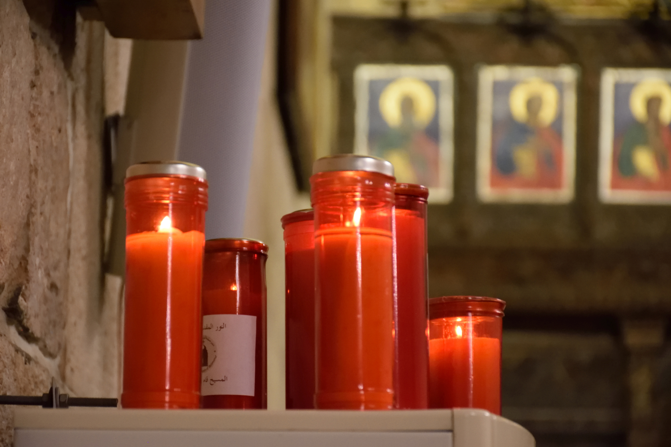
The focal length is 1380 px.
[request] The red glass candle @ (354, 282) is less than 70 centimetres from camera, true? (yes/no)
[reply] no
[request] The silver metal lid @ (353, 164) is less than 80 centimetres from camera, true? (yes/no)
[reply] no
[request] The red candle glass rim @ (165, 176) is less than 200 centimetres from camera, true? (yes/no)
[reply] yes
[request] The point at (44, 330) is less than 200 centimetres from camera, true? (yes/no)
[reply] yes
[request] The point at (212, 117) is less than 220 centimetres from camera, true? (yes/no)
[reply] yes
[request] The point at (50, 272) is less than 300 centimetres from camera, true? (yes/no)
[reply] yes
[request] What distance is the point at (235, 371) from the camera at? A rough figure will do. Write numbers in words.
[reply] one hundred thirteen centimetres
